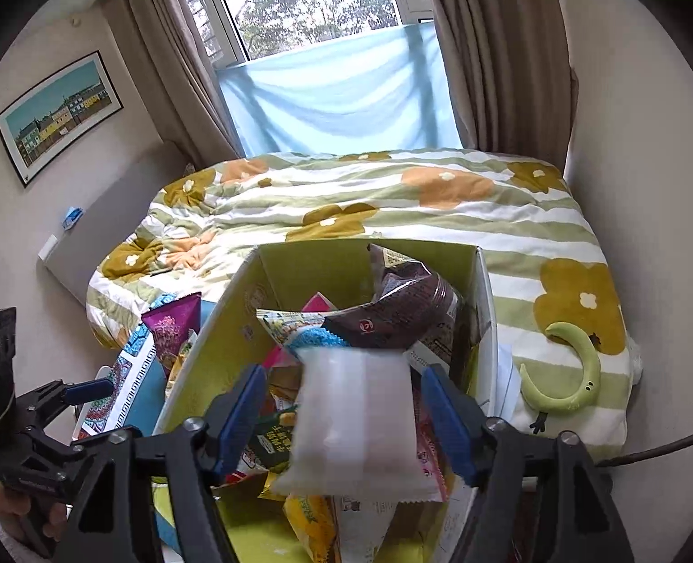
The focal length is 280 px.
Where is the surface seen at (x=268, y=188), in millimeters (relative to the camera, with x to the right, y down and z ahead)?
(-313, -379, 1042)

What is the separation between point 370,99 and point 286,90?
439 mm

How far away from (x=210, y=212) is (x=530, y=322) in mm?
1228

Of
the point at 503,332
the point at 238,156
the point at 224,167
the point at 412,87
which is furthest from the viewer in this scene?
the point at 238,156

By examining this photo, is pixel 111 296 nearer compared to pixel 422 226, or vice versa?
pixel 422 226

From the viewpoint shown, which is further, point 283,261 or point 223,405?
point 283,261

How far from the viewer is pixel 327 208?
0.85 m

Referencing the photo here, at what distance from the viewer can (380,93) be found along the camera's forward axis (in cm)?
109.8

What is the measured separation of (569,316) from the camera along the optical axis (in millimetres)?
424

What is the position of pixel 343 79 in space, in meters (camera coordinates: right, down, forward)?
(-0.008, -0.985, 1.080)

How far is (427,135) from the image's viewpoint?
1201 millimetres

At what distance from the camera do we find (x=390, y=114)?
116.9 centimetres

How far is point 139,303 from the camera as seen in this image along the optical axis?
802 mm

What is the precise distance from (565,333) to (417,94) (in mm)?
1179

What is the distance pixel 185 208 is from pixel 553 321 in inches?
54.60

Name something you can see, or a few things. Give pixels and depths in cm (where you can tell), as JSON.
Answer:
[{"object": "white packet", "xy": [354, 418]}, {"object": "dark brown bag", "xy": [404, 305], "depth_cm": 19.4}]

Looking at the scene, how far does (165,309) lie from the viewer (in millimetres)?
349

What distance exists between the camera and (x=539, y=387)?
36.9 cm
